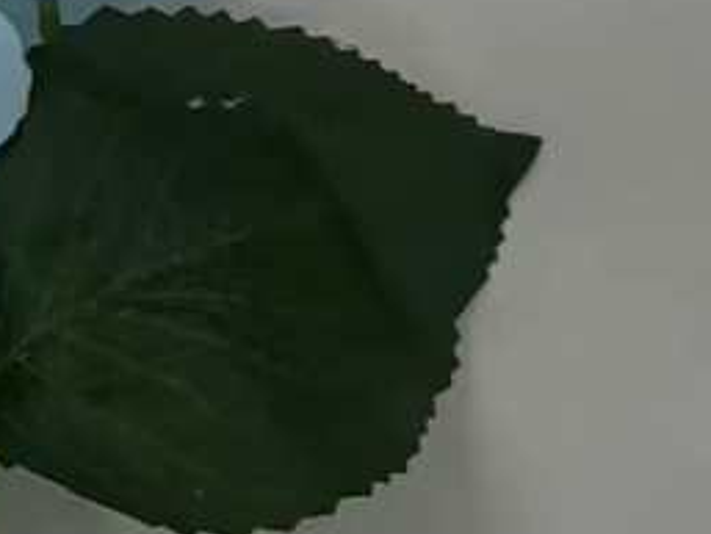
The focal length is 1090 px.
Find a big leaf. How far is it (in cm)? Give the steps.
Pixel: (128, 294)
Edges: (117, 506), (274, 113)
Span in pixels = √((274 - 117)² + (506 - 113)²) = 423 px
True span ≈ 6.8 cm
Distance = focal length × true span / span in pixels = 1090 × 6.8 / 423 = 17.5 cm
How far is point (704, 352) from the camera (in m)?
0.185
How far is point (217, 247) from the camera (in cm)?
16.6
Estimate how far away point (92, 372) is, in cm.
15.7
